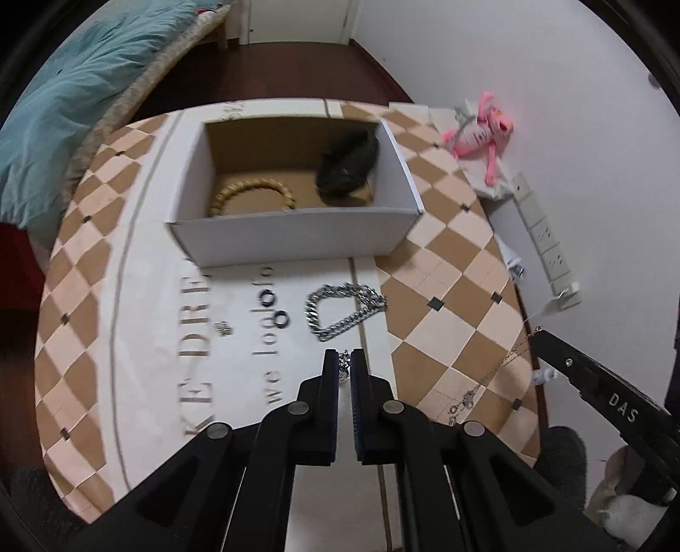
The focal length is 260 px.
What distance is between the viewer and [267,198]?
24.2 centimetres

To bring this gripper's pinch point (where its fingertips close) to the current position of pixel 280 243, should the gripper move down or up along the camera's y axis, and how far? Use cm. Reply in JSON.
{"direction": "up", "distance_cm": 6.8}

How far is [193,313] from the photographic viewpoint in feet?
0.627

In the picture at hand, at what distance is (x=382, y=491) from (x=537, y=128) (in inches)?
36.26

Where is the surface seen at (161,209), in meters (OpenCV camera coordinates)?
(-0.188, -0.083, 0.218)

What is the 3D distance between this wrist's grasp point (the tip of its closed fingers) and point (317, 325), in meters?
0.080

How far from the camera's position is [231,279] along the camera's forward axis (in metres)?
0.208

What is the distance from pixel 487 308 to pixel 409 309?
97mm

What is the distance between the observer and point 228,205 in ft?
0.757

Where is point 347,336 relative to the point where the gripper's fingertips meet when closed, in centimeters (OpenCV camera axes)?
(0.6, 0.4, 8.0)

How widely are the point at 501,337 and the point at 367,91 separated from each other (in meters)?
1.540

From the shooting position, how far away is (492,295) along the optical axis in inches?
10.01

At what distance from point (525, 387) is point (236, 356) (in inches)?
11.54

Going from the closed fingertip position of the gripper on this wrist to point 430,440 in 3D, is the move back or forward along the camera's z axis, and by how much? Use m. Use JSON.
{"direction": "back", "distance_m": 0.067}

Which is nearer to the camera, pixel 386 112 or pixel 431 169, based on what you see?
pixel 431 169

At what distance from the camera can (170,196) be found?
0.739ft

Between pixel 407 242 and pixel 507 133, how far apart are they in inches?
27.99

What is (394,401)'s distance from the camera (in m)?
0.083

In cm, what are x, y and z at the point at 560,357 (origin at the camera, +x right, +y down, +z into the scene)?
(14.7, 4.6, 12.4)

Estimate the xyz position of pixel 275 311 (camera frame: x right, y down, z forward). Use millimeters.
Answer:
(-53, 19, 206)

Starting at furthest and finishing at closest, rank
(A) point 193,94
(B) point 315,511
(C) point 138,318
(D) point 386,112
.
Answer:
(A) point 193,94 > (D) point 386,112 > (C) point 138,318 > (B) point 315,511

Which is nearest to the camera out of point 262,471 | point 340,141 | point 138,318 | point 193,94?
point 262,471

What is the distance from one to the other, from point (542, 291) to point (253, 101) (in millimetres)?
882

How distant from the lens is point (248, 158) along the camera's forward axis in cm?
23.7

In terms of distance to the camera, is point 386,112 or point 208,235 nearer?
point 208,235

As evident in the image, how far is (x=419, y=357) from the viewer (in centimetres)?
21.5
